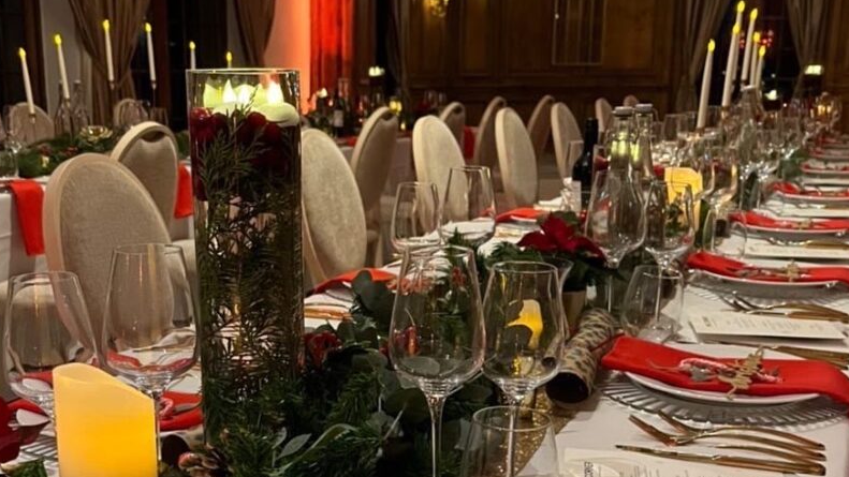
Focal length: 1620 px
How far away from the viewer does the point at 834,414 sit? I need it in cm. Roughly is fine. Approximately 176 cm.
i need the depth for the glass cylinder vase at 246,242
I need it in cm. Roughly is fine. The glass cylinder vase at 246,242 sits about 152 cm away.
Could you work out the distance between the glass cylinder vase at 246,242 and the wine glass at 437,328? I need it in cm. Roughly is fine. Approximately 20 cm.
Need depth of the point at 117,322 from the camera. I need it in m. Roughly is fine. About 1.52 m.
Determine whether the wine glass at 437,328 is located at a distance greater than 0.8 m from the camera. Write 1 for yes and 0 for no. 1
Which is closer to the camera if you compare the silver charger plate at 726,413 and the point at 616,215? The silver charger plate at 726,413, by the look of it.
